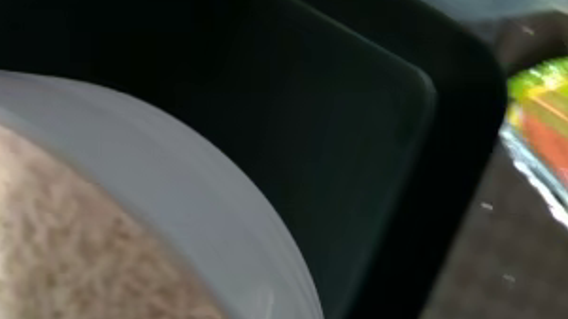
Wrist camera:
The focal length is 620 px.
The estimated depth of pixel column 310, row 91 from the camera is 0.256 meters.
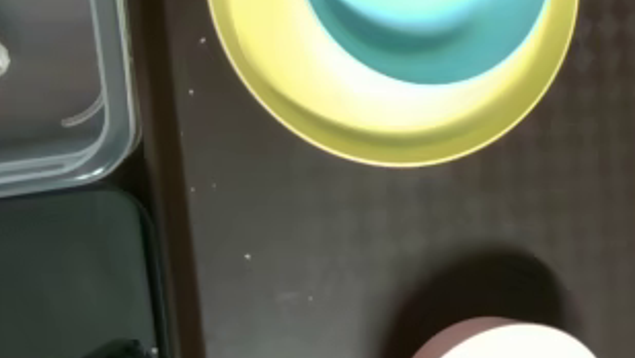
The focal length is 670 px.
The estimated depth of pixel column 118, row 315 from the camera is 0.341 meters.
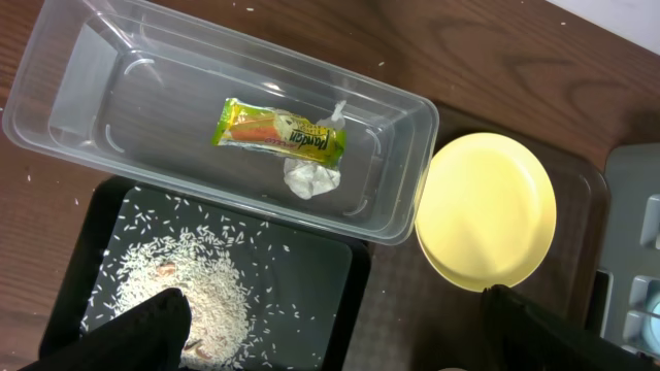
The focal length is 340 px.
The estimated depth of pixel column 537, row 109 from the camera is 0.437 meters.
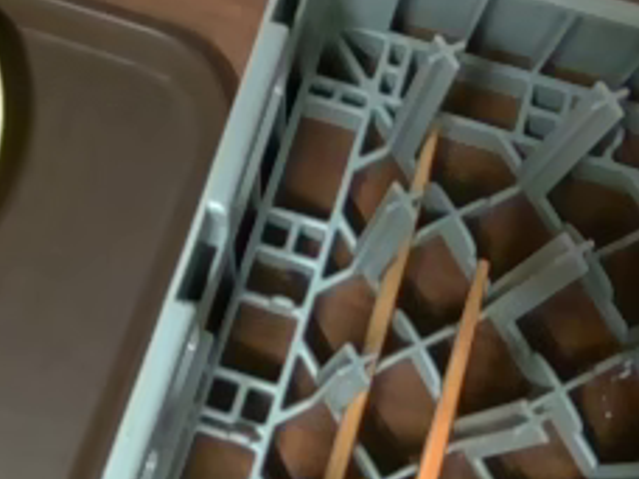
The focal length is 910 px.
The estimated depth of pixel column 620, row 37 from the camera is 0.360 meters.
